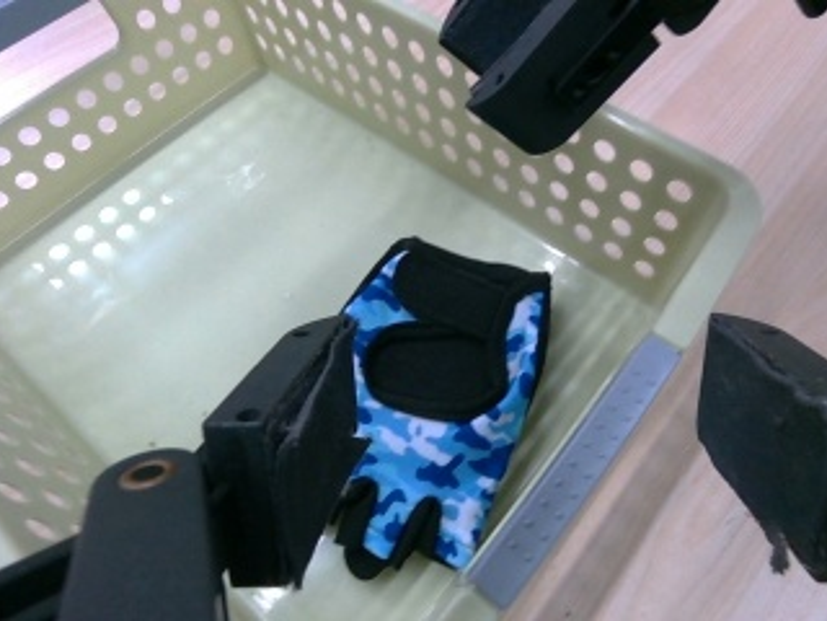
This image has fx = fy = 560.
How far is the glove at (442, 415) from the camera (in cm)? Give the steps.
Physical size ≈ 11.5 cm
Edges: (437, 560), (449, 252)
Apparent size = √((449 - 437)² + (560 - 252)²) = 308 px
Depth = focal length · physical size / apparent size = 560 · 11.5 / 308 = 20.9 cm
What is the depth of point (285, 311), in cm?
25.0
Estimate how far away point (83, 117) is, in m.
0.267
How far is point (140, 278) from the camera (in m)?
0.259
